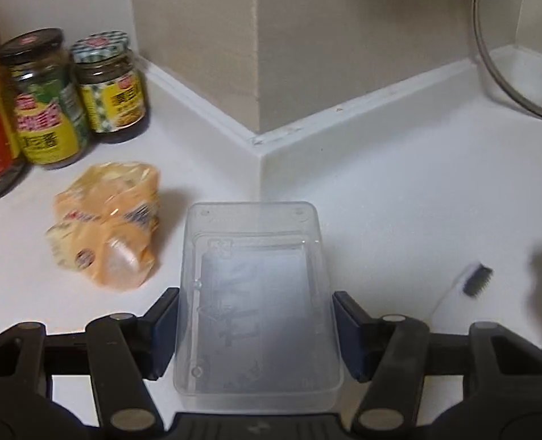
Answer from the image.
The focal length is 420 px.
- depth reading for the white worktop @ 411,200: 33.9 centimetres
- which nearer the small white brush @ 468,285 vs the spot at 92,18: the small white brush @ 468,285
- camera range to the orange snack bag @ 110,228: 25.8 centimetres
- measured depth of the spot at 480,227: 31.5 centimetres
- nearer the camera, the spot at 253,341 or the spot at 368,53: the spot at 253,341
